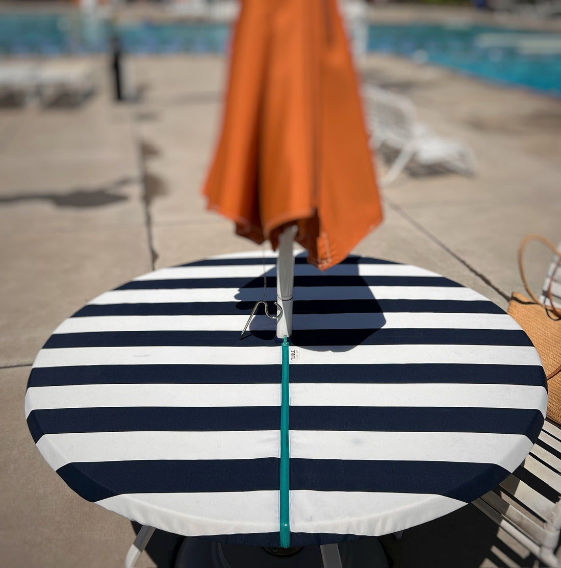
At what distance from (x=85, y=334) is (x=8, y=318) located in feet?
7.51

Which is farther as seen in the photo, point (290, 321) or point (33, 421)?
point (290, 321)

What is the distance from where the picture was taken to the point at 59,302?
475 cm

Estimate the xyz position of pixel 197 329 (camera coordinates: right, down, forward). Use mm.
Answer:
(-415, 226, 2668)

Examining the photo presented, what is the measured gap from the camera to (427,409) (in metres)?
2.11

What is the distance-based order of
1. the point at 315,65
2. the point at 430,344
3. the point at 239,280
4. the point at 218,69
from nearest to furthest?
the point at 315,65, the point at 430,344, the point at 239,280, the point at 218,69

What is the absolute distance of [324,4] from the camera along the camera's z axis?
5.75ft

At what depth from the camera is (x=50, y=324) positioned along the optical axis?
14.5 feet

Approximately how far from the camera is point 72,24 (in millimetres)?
40562

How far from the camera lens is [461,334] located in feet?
8.53

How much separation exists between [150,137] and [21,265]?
5.49 meters

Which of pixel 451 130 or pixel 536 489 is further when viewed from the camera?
pixel 451 130

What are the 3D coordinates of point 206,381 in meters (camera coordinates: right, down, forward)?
(-0.32, 0.41, 2.28)

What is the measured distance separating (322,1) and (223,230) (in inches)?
183

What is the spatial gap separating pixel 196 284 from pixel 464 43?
128ft

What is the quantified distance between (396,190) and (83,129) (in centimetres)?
674

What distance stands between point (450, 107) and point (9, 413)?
11835 mm

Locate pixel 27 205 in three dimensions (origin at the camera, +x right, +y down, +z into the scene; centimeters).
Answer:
(-333, -103, 706)

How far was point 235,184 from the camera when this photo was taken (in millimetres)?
1830

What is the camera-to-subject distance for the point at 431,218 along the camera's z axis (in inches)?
258

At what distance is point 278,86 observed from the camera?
1.70 m

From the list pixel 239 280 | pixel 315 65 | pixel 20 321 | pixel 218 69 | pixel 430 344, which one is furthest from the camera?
pixel 218 69

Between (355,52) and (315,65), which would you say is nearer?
(315,65)
